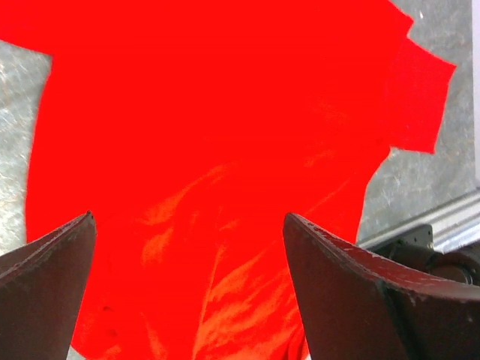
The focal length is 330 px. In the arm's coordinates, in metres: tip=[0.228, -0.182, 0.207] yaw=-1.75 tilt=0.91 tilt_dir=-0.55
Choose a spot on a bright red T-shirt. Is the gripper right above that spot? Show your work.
Bright red T-shirt: pixel (229, 109)
Going straight down, the gripper lands at: (110, 190)
Gap right in the image ≈ 0.138 m
Gap up in the image ≈ 0.088 m
Image right, in the arm's axes = (cos(yaw), sin(yaw)) = (cos(-1.75), sin(-1.75)) = (-0.178, -0.984)
Image up, in the arm's axes = (-sin(yaw), cos(yaw)) = (0.984, -0.178)
Move = gap right · image right + gap up · image up = 0.138 · (-0.178, -0.984) + 0.088 · (0.984, -0.178) = (0.062, -0.151) m
Goal = tip + move = (0.228, -0.182) + (0.062, -0.151) = (0.290, -0.333) m
Distance to move = √(0.062² + (-0.151)²) = 0.163 m
Lined up (within 0.02 m)? 0.163 ≥ 0.02, so no
